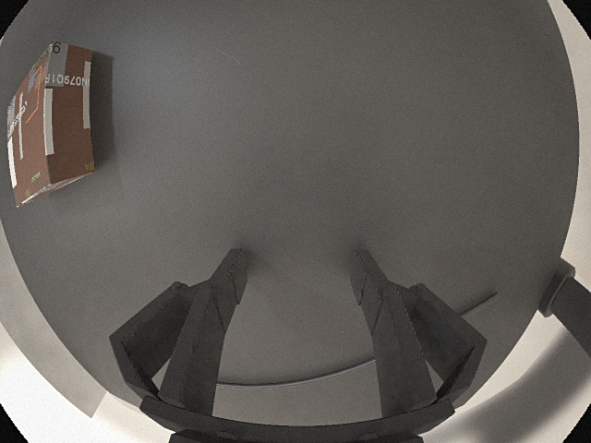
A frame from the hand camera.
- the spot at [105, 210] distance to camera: 12.1 cm
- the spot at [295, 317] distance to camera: 14.3 cm
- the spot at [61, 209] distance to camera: 12.3 cm
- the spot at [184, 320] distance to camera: 8.2 cm
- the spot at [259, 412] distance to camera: 22.1 cm
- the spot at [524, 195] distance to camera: 10.3 cm
